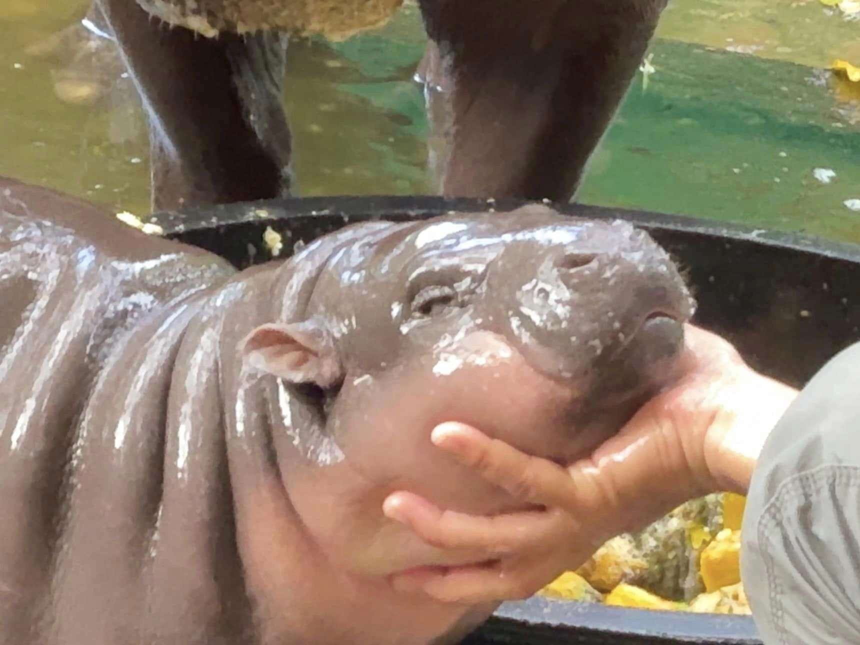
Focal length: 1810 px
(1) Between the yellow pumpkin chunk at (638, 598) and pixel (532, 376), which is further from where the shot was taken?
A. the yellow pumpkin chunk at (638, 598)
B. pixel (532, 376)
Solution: A
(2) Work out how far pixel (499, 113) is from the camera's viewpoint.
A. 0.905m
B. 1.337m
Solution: A
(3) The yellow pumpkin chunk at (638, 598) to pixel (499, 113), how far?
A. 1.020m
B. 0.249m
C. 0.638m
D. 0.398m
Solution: B
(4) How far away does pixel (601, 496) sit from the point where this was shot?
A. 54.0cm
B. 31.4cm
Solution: A
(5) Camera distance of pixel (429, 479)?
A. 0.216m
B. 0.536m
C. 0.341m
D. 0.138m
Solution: B
